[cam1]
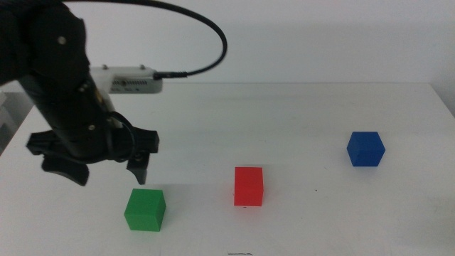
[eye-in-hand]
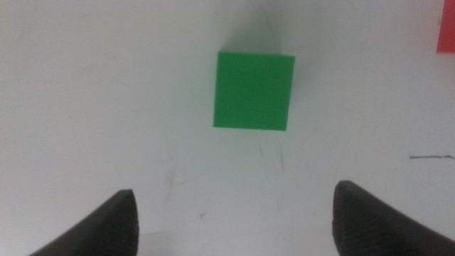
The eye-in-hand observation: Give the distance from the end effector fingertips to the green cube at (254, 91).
102 millimeters.
